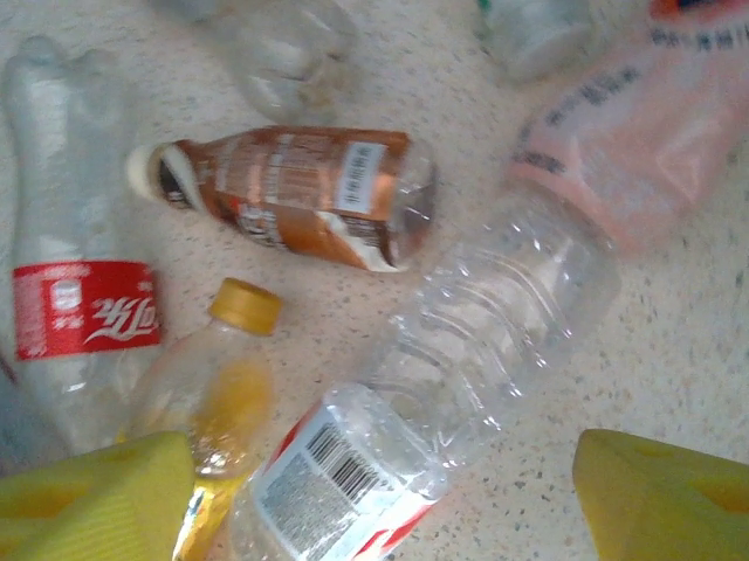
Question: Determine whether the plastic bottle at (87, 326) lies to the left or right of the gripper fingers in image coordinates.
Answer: Left

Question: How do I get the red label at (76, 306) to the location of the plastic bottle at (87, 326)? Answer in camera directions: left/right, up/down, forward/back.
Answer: Right: 0.4 centimeters, down: 1.0 centimeters and forward: 0.1 centimeters

